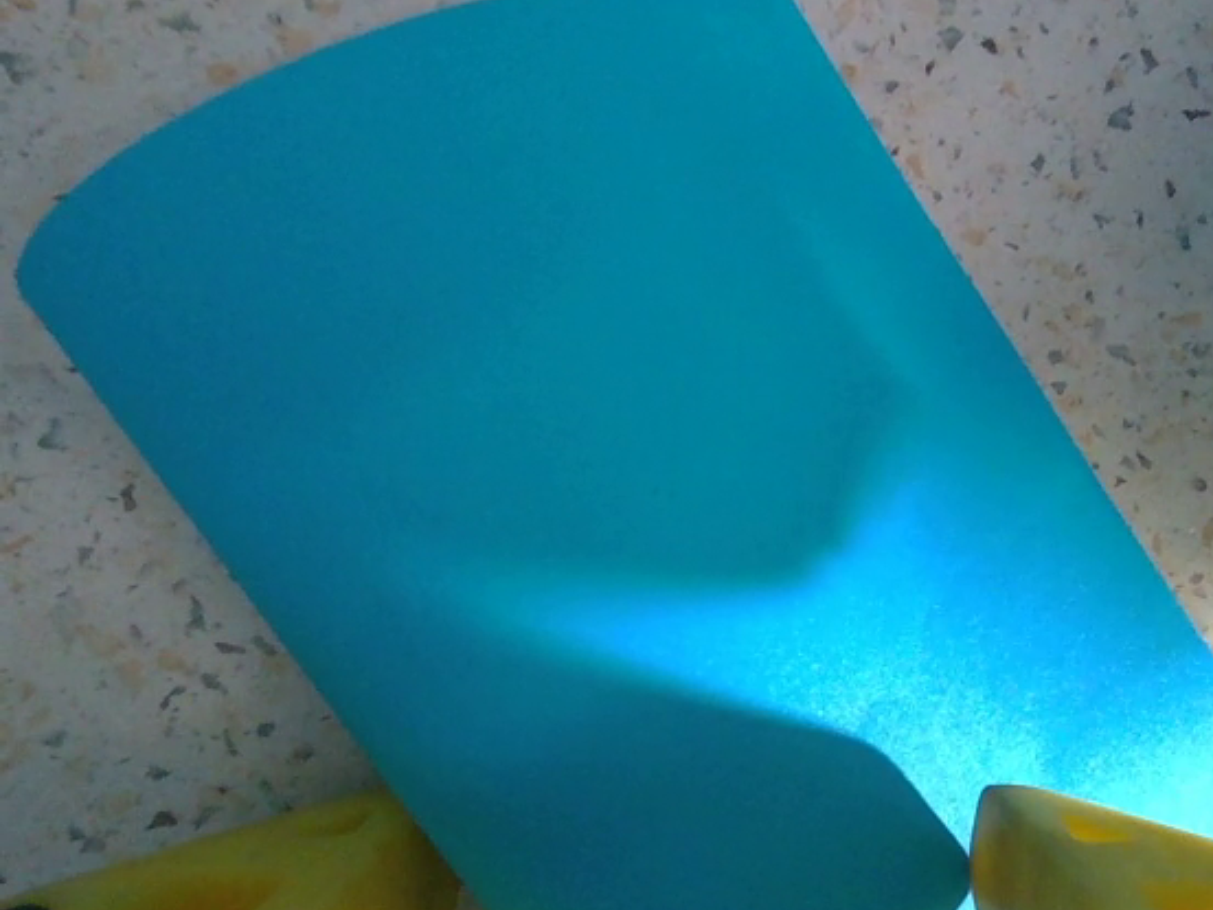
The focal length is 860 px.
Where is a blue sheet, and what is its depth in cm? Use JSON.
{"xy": [538, 330], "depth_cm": 9.0}
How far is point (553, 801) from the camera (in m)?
0.083
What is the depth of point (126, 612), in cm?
9.0
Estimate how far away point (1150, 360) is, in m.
0.115
